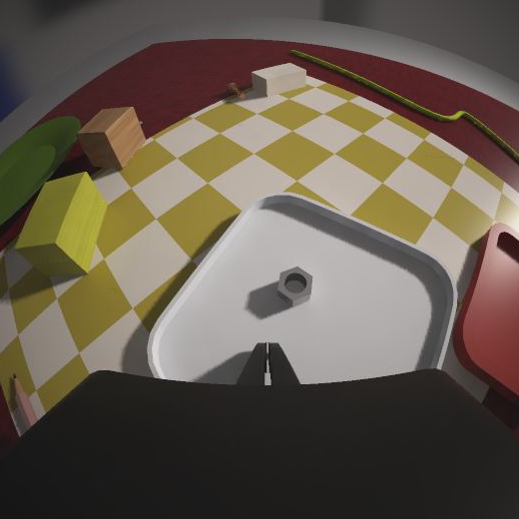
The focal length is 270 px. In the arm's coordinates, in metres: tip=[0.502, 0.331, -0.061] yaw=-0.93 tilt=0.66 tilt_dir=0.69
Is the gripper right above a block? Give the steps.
Block: at (63, 227)
Where the gripper would land if it went straight down: (267, 348)
Error right in the picture ≈ -0.117 m
Error up in the picture ≈ 0.051 m
Picture right, in the arm's axes = (cos(yaw), sin(yaw)) = (cos(-0.93), sin(-0.93)) = (0.598, -0.802)
Picture up, in the arm's axes = (-sin(yaw), cos(yaw)) = (0.802, 0.598)
Move = error right × picture right + error up × picture up = -0.117 × (0.598, -0.802) + 0.051 × (0.802, 0.598) = (-0.029, 0.124) m
Goal = tip + move = (0.502, 0.331) + (-0.029, 0.124) = (0.473, 0.455) m
Distance to move = √((-0.029)² + 0.124²) = 0.127 m
Lined up (within 0.02 m)? 0.127 ≥ 0.02, so no
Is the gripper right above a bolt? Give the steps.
Bolt: at (235, 89)
Where the gripper would land if it went straight down: (267, 348)
Error right in the picture ≈ -0.034 m
Error up in the picture ≈ 0.247 m
Picture right, in the arm's axes = (cos(yaw), sin(yaw)) = (cos(-0.93), sin(-0.93)) = (0.598, -0.802)
Picture up, in the arm's axes = (-sin(yaw), cos(yaw)) = (0.802, 0.598)
Move = error right × picture right + error up × picture up = -0.034 × (0.598, -0.802) + 0.247 × (0.802, 0.598) = (0.178, 0.175) m
Goal = tip + move = (0.502, 0.331) + (0.178, 0.175) = (0.680, 0.506) m
Distance to move = √(0.178² + 0.175²) = 0.250 m
Lined up (within 0.02 m)? 0.250 ≥ 0.02, so no
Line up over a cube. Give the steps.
Cube: at (112, 137)
Where the gripper would land if it went straight down: (267, 348)
Error right in the picture ≈ -0.121 m
Error up in the picture ≈ 0.141 m
Picture right, in the arm's axes = (cos(yaw), sin(yaw)) = (cos(-0.93), sin(-0.93)) = (0.598, -0.802)
Picture up, in the arm's axes = (-sin(yaw), cos(yaw)) = (0.802, 0.598)
Move = error right × picture right + error up × picture up = -0.121 × (0.598, -0.802) + 0.141 × (0.802, 0.598) = (0.041, 0.181) m
Goal = tip + move = (0.502, 0.331) + (0.041, 0.181) = (0.543, 0.512) m
Distance to move = √(0.041² + 0.181²) = 0.186 m
Already lined up (within 0.02 m)? 0.186 ≥ 0.02, so no
